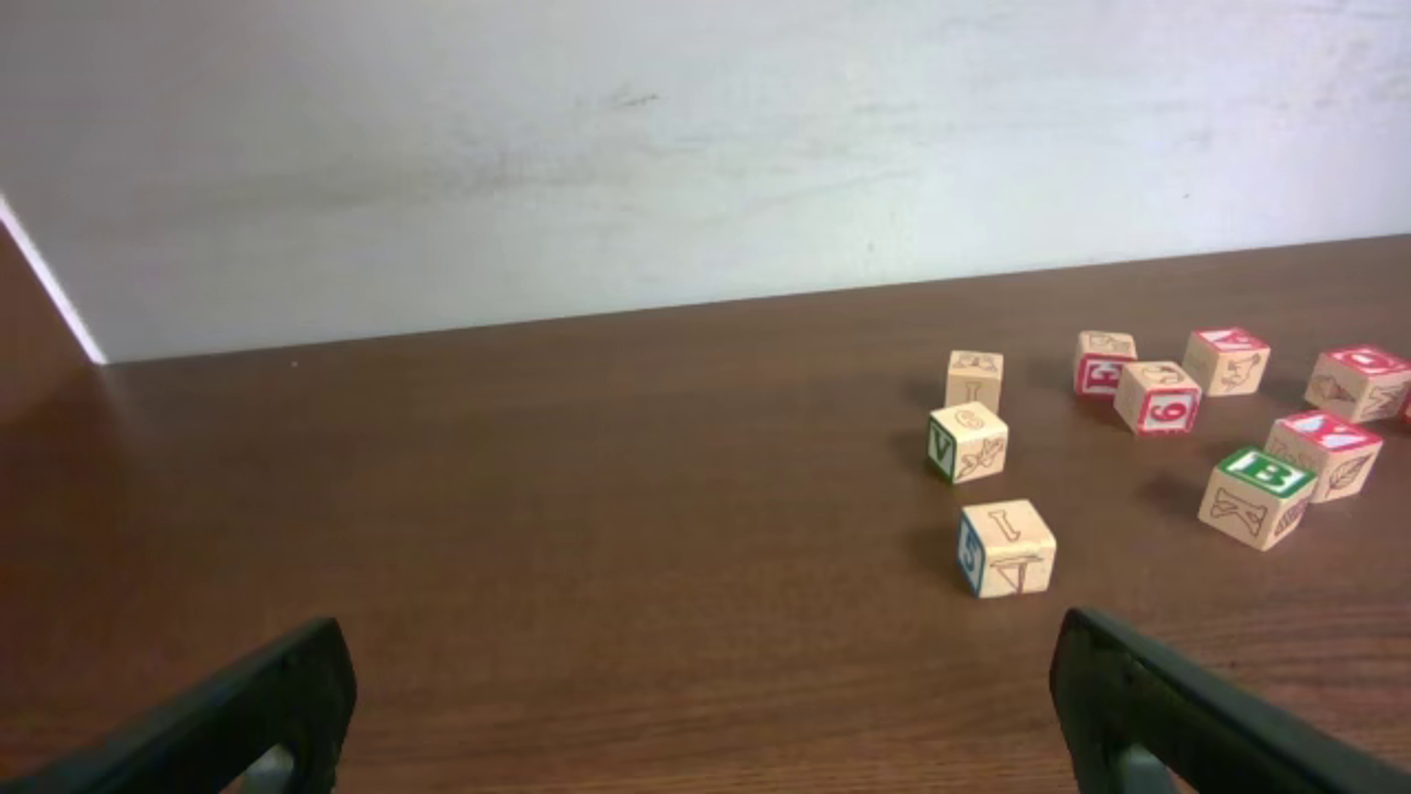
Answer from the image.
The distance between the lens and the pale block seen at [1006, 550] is 310 millimeters.
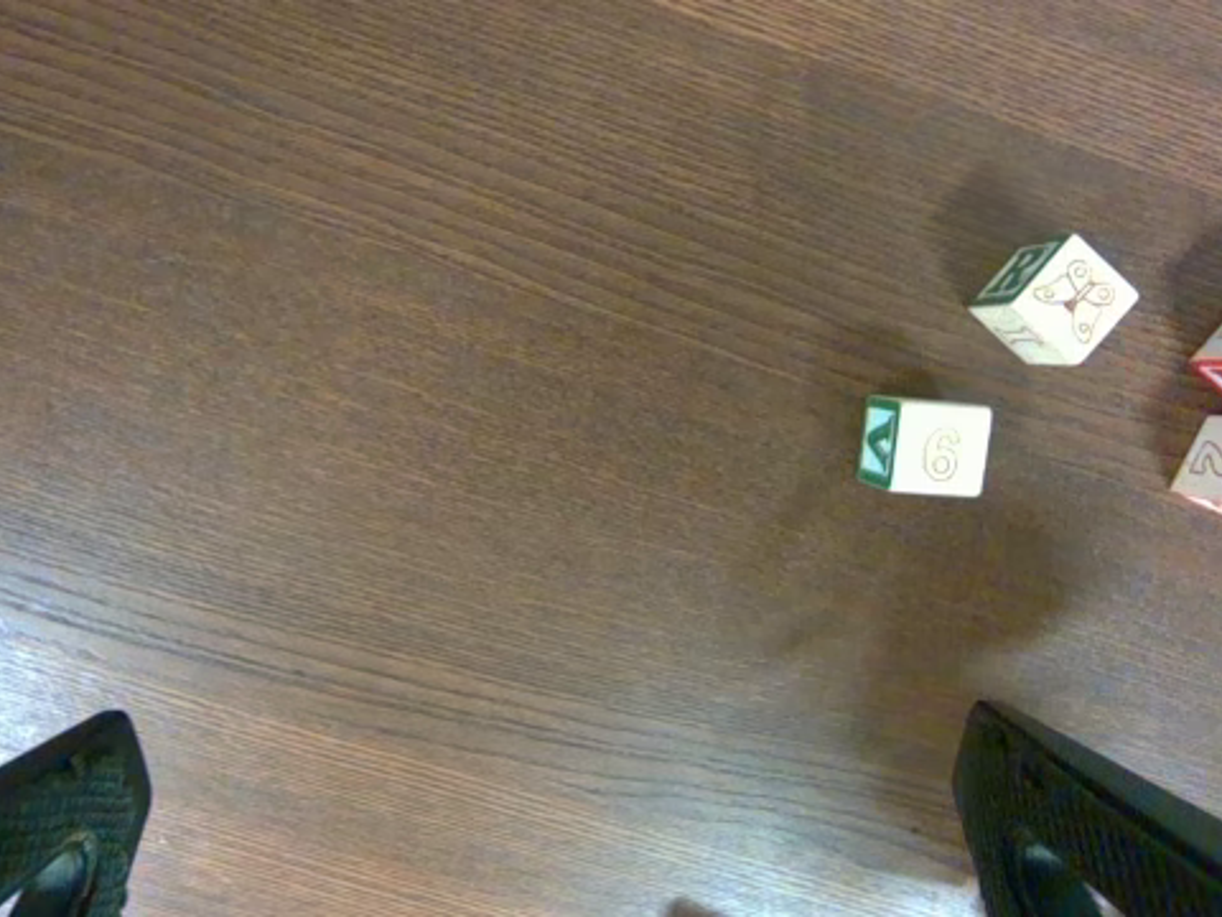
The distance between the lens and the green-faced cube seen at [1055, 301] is 261 millimeters.
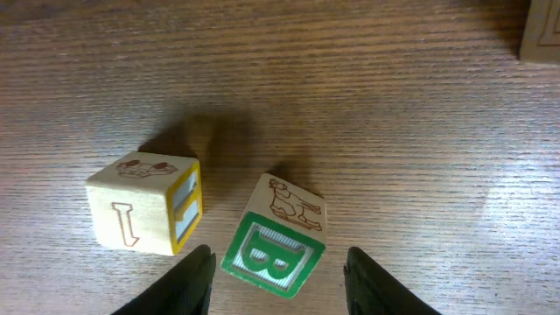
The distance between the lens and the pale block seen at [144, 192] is 96 millimeters.
